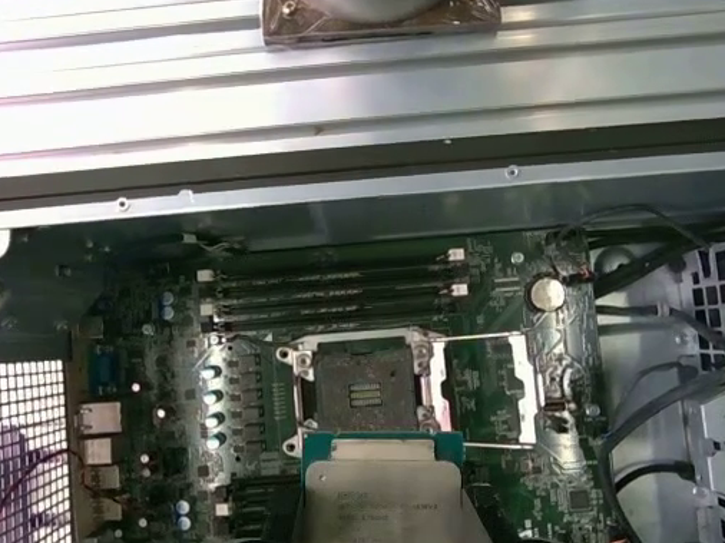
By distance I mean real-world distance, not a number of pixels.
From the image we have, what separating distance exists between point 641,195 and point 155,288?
0.910ft

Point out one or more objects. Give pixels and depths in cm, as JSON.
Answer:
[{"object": "chip", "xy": [380, 536], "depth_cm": 15.1}, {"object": "uncovered socket", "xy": [363, 383], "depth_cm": 33.6}]

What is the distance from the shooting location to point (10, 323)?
234 mm

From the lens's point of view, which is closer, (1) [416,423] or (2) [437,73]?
(1) [416,423]

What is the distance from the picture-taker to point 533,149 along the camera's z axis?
20.3cm

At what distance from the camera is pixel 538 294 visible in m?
0.341

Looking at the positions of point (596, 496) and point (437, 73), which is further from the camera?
point (437, 73)

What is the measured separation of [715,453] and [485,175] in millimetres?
174

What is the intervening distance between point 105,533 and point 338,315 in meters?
0.184

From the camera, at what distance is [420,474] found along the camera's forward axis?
0.154 metres

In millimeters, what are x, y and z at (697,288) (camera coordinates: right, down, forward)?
(203, 11, 347)

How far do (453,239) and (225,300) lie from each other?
14.2 centimetres

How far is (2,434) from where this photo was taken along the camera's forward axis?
246mm

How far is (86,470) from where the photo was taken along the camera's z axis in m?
0.313

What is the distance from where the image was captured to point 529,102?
1.263ft

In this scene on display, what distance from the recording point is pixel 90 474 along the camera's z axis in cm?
31.6

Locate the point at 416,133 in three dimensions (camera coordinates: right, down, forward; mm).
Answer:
(36, -91, 384)
